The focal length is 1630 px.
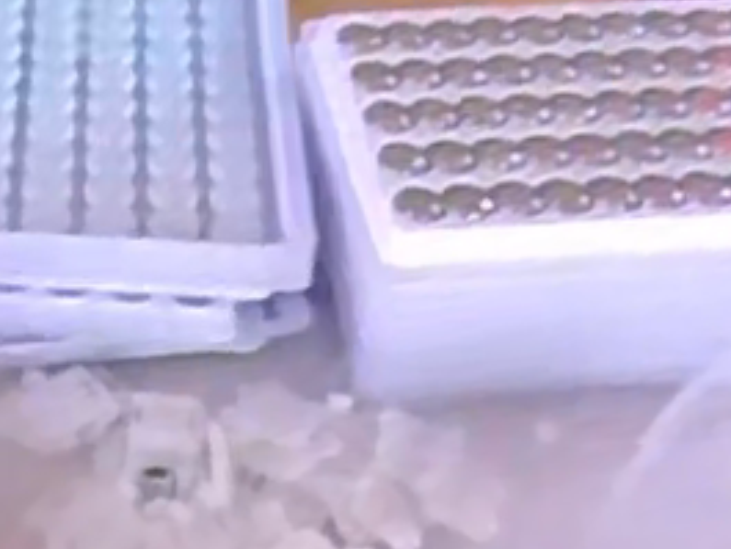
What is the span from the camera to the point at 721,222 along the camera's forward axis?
392 mm

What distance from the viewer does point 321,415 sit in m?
0.397

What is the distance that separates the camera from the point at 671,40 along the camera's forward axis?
0.441 metres

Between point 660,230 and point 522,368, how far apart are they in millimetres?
44

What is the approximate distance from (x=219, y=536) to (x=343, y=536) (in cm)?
2.8

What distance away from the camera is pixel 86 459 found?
38.8cm

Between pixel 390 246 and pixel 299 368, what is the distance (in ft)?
0.159

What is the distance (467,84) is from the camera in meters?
0.416

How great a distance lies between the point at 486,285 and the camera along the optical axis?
38.4cm

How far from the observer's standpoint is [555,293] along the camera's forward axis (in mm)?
388

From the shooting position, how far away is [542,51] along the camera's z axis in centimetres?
43.0

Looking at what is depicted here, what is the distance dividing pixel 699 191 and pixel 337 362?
9.4 cm

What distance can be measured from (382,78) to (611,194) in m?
0.064

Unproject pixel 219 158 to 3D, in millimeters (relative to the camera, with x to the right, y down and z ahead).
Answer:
(-37, -29, 412)

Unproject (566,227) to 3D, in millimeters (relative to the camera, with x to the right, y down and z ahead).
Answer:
(45, -11, 385)

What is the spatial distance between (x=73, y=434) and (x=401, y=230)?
0.304 ft

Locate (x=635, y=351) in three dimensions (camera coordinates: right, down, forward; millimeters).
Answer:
(61, 18, 393)

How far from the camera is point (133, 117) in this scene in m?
0.421
